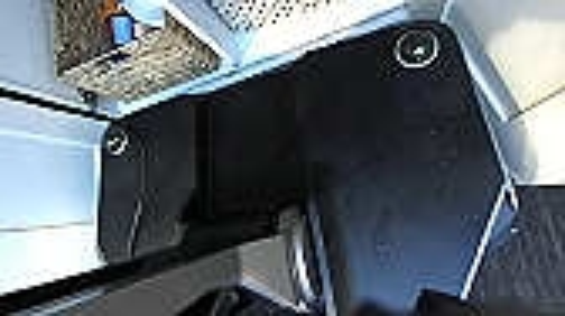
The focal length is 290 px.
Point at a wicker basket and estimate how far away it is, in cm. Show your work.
Location: (129, 72)
Edges: (57, 37), (200, 73)
Size in pixels = √((200 - 57)² + (73 - 37)²) = 147 px
True size ≈ 32.5 cm
Distance = focal length × true size / size in pixels = 290 × 32.5 / 147 = 64.1 cm
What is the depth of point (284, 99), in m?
0.511
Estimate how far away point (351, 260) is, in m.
0.375
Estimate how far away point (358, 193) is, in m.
0.393
